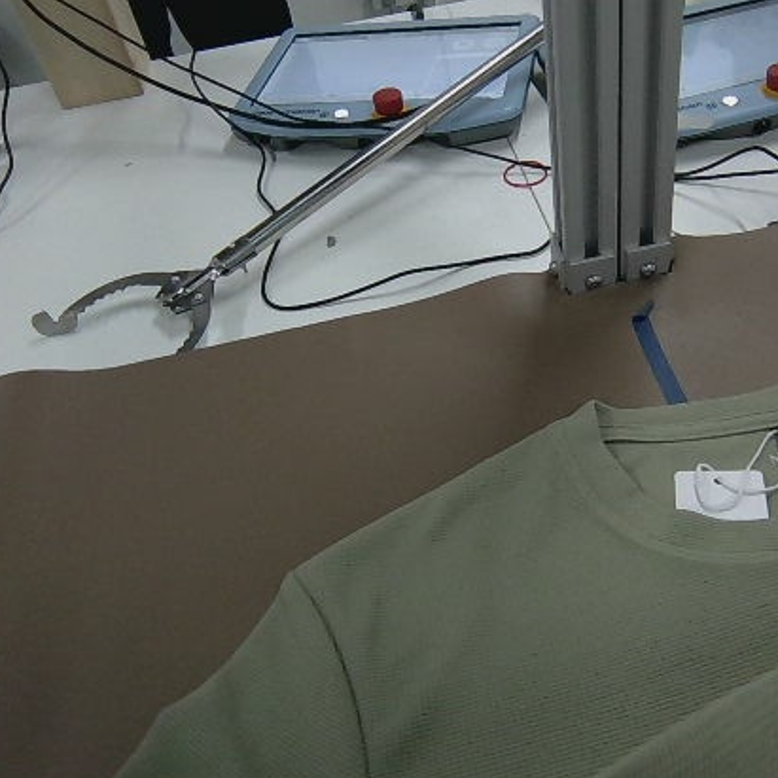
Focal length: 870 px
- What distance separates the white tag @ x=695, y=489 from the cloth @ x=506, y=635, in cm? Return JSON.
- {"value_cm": 11.4}
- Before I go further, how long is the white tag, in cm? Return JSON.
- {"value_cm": 4.0}
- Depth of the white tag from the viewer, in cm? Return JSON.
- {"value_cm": 40.8}
